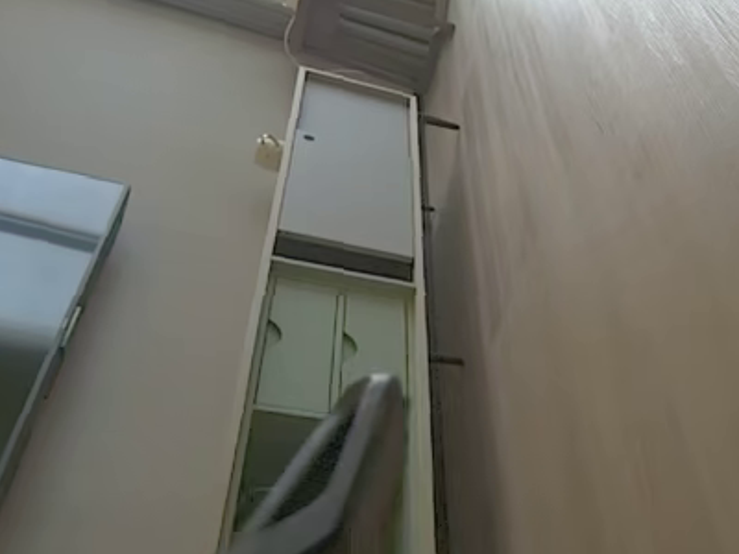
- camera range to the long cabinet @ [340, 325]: 196 cm.
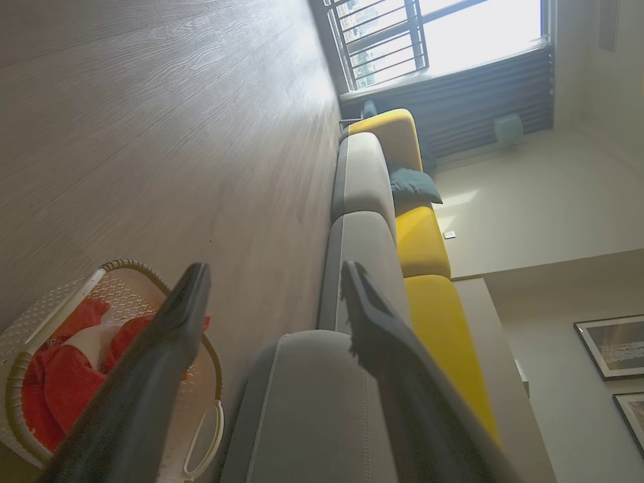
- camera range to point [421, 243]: 236 cm.
